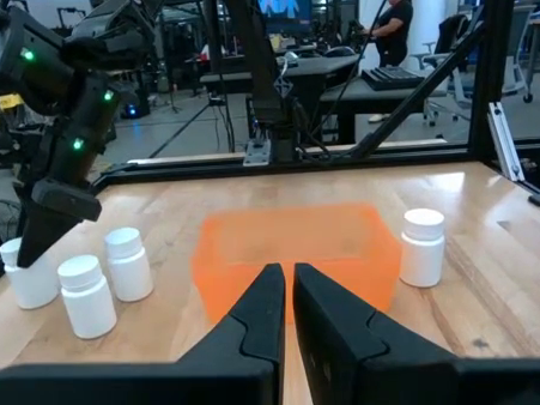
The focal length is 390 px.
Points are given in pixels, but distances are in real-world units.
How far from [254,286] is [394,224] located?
0.47m

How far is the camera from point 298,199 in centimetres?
62.8

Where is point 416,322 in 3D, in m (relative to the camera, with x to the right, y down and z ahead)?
(0.128, 0.106, 0.346)

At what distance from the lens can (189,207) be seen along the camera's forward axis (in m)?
0.63

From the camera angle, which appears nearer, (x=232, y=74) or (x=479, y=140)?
(x=479, y=140)

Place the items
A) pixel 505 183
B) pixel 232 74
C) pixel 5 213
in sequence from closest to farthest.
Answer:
1. pixel 505 183
2. pixel 232 74
3. pixel 5 213

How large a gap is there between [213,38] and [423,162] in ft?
2.82

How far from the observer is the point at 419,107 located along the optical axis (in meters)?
0.71

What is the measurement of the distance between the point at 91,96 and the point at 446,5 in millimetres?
4930

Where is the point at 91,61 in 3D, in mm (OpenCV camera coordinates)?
(-173, -137, 367)

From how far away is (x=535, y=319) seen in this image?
0.34 meters

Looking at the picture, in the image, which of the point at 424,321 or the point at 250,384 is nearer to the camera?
the point at 250,384

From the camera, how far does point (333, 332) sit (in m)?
0.07

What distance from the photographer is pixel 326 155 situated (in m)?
0.78

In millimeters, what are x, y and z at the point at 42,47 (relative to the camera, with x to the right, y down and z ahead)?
(-202, -138, 333)

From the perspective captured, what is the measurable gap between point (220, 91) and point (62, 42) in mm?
1035

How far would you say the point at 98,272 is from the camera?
344mm

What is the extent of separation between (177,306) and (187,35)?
4819 millimetres

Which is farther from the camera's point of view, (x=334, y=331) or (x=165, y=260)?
(x=165, y=260)

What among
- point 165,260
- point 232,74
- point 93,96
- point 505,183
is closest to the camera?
point 93,96

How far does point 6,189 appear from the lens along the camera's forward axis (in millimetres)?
3370

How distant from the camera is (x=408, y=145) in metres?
0.80

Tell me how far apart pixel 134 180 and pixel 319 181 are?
367 mm
